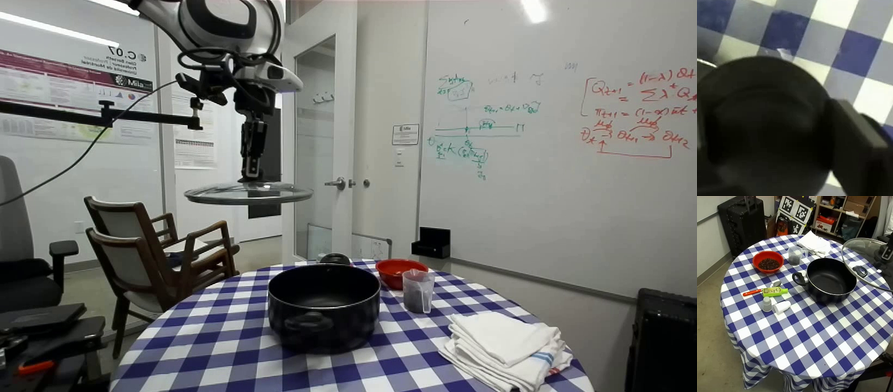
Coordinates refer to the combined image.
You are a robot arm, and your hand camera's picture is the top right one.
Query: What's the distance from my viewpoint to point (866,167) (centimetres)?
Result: Close to 14.6 centimetres.
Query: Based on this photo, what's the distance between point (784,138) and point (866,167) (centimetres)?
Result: Somewhere around 2.9 centimetres.
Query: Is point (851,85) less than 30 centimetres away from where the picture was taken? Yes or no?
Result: no
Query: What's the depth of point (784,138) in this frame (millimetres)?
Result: Approximately 161 millimetres.
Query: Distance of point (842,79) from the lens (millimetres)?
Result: Approximately 529 millimetres.
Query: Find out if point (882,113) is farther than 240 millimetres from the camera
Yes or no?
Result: yes
